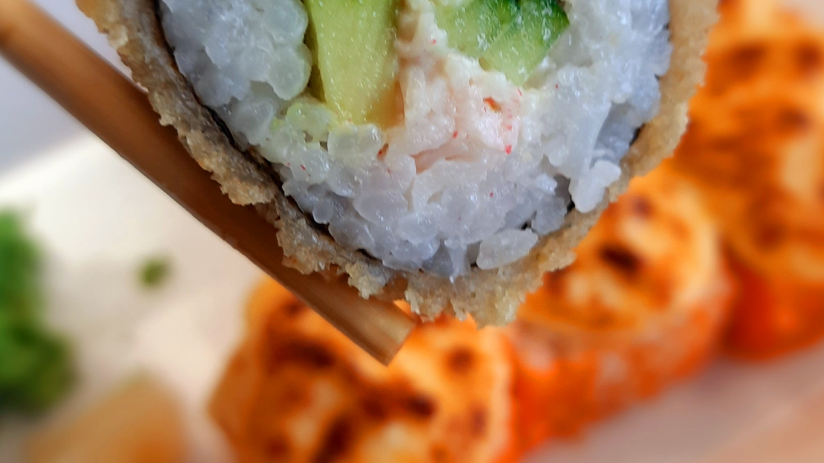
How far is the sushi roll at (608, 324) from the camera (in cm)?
21.2
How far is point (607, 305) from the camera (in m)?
0.193
